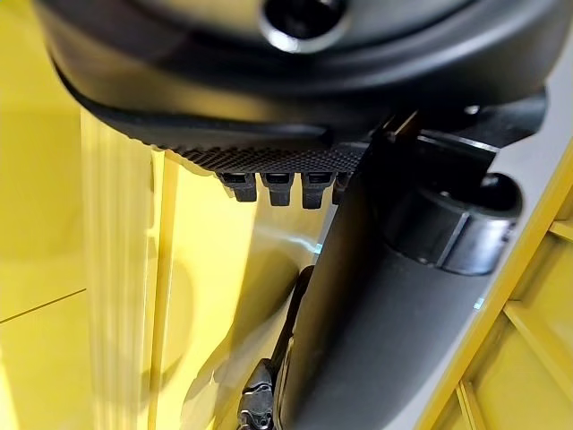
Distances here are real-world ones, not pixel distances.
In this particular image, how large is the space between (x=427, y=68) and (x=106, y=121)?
71 millimetres

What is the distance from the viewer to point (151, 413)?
198mm

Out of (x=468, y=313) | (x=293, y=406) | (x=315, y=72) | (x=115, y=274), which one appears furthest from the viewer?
(x=115, y=274)

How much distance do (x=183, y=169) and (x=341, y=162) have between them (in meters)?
0.09

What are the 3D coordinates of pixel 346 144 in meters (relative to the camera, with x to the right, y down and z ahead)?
(0.012, -0.021, 0.069)

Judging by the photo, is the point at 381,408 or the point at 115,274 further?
the point at 115,274

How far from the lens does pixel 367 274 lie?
0.213 feet

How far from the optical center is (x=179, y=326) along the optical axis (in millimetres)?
188

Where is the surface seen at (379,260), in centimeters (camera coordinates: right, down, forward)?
(1.8, 0.8, 6.2)

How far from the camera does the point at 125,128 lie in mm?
66

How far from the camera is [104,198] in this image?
141mm

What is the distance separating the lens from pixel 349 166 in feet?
0.29

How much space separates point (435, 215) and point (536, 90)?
28 mm

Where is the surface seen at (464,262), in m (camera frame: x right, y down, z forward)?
(0.035, 0.008, 0.058)

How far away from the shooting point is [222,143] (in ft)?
0.24

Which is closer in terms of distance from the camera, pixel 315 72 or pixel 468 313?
pixel 315 72

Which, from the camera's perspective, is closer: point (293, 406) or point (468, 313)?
point (468, 313)

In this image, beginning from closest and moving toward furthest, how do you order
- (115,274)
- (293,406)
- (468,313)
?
(468,313), (293,406), (115,274)

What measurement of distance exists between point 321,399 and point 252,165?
0.08 metres

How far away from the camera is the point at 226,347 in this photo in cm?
26.5

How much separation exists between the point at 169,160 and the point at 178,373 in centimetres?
16.3

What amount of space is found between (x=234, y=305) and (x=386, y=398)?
0.19 metres

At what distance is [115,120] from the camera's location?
64 millimetres
